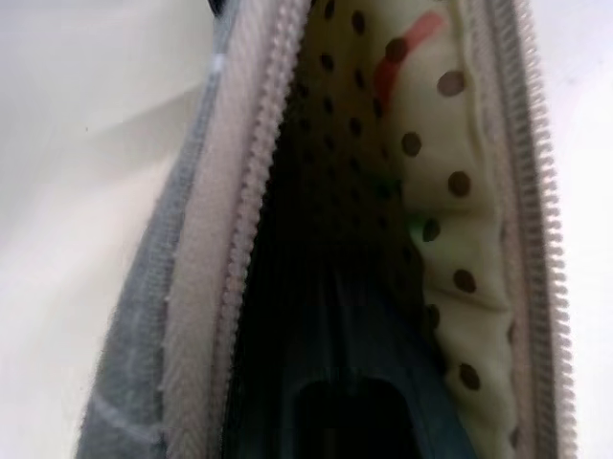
Any idea how far the spot at (410, 124) is from the spot at (378, 310)?
A) 1.3in B) 2.1in
A
i need the depth for the marker located at (398, 59)
A) 3.5in B) 1.2in C) 1.7in D) 2.4in
D
How far does the spot at (287, 62) lie from the point of view of this shot?
A) 1.1in B) 0.5in C) 4.4in D) 2.2in
D
How far does the camera sit from the spot at (378, 310)?
A) 2.7in B) 1.4in C) 0.4in D) 0.8in
A
